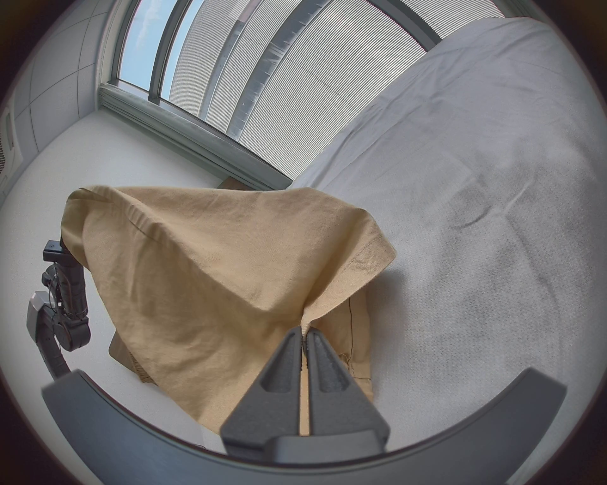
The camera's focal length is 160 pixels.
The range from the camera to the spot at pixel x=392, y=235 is 6.3 in.
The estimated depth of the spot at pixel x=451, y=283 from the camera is 3.4 in.
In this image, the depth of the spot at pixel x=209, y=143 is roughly 40.5 in.
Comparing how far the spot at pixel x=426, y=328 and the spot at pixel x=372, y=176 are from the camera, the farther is the spot at pixel x=372, y=176.
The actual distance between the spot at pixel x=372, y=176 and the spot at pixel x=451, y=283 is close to 8.6 in.
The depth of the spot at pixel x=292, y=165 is 48.3 in.
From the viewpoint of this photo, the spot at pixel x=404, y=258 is 5.3 in away.
